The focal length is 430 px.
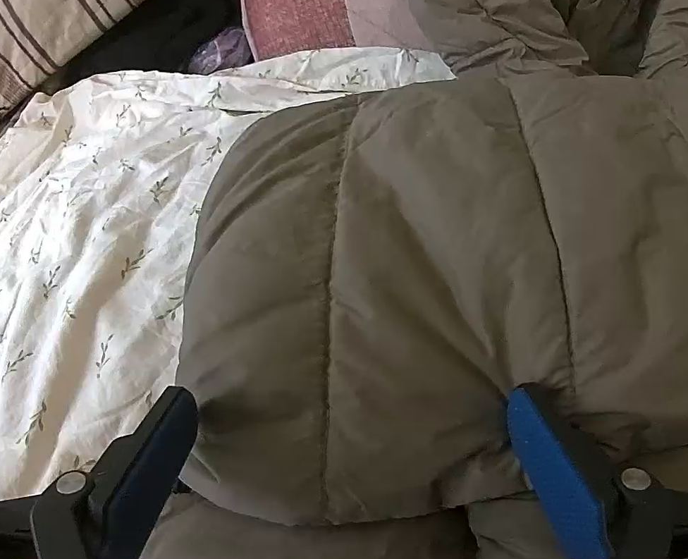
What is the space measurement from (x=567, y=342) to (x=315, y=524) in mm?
82

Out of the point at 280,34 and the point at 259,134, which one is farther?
the point at 280,34

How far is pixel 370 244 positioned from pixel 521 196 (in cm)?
5.1

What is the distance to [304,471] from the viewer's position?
0.105 metres

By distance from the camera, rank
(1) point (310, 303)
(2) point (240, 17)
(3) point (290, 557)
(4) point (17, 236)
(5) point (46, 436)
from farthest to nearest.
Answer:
(2) point (240, 17) → (4) point (17, 236) → (5) point (46, 436) → (1) point (310, 303) → (3) point (290, 557)

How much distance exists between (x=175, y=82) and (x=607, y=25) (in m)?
0.376

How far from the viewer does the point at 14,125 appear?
1.147 feet

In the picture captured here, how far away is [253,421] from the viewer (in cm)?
11.1

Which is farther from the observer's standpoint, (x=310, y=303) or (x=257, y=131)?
(x=257, y=131)

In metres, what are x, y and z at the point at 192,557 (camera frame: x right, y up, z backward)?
(-0.045, -0.082, -0.102)

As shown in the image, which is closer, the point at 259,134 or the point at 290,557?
the point at 290,557

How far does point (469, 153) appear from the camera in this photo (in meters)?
0.142

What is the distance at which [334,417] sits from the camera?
0.108m

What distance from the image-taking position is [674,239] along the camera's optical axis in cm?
10.3

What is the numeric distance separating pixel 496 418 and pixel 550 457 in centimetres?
2.5

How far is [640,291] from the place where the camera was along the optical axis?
0.327 feet

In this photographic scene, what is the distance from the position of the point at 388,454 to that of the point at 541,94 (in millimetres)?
149

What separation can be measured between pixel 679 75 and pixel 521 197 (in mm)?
228

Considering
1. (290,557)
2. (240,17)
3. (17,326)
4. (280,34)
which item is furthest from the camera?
(240,17)

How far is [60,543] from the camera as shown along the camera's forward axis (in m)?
0.050

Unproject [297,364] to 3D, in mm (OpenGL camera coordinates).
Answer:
(-13, -23, -116)

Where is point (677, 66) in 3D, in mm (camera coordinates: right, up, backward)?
(237, 151, -212)

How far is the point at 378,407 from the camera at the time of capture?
107 mm
